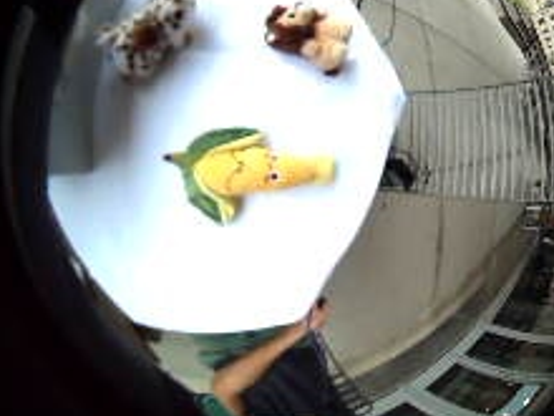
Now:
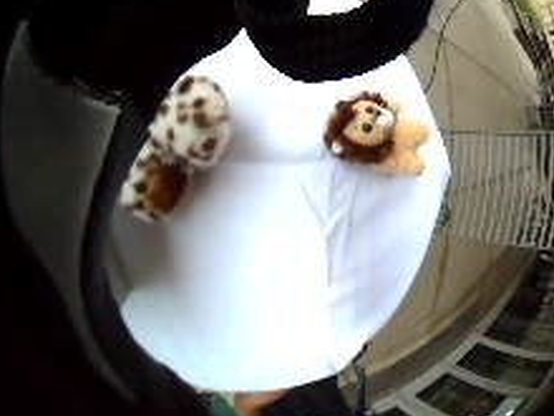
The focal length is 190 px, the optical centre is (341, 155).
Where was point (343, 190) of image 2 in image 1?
[291, 83]
